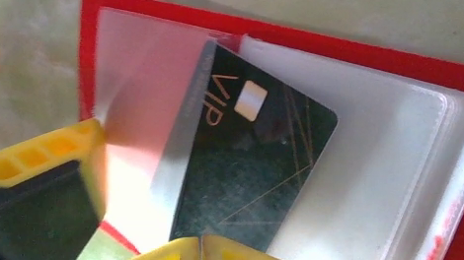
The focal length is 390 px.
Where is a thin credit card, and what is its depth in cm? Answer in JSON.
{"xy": [264, 133], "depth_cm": 12.6}
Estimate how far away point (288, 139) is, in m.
0.122
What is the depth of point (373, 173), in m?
0.114
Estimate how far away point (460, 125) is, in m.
0.099
